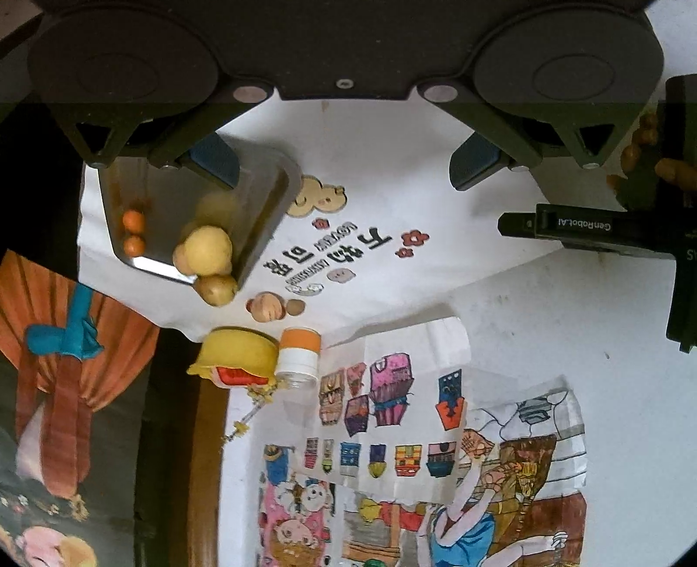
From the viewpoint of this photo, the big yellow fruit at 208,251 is 13.4 inches away.
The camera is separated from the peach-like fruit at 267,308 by 18.7 inches.
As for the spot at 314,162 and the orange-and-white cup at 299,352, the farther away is the orange-and-white cup at 299,352.
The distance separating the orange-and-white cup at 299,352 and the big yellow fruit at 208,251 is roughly 12.3 inches.
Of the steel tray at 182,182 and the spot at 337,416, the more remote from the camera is the spot at 337,416.
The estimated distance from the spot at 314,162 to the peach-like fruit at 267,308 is 10.4 inches.
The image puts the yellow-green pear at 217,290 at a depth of 16.5 inches.
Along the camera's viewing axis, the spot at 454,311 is 17.6 inches out.
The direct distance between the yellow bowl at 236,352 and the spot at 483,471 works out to 18.7 inches.
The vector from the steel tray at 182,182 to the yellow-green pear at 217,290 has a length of 6.7 inches.
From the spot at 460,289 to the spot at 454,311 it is 1.3 inches.
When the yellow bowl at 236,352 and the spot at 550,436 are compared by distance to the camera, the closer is the spot at 550,436.
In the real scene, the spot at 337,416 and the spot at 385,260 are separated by 11.7 inches, point to point.
